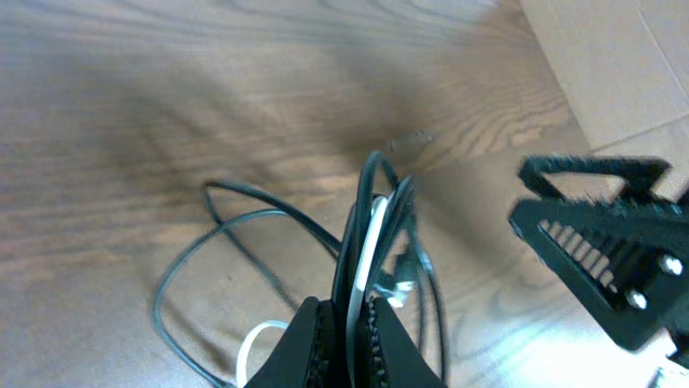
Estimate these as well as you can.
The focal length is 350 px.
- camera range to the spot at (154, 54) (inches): 13
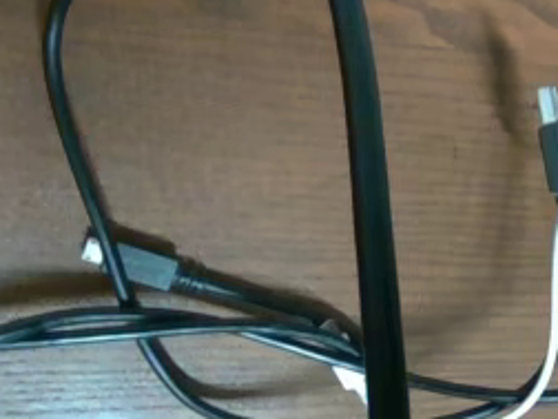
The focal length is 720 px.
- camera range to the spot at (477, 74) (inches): 10
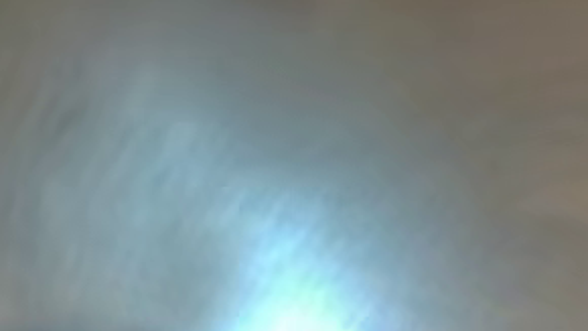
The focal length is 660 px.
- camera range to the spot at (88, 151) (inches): 9
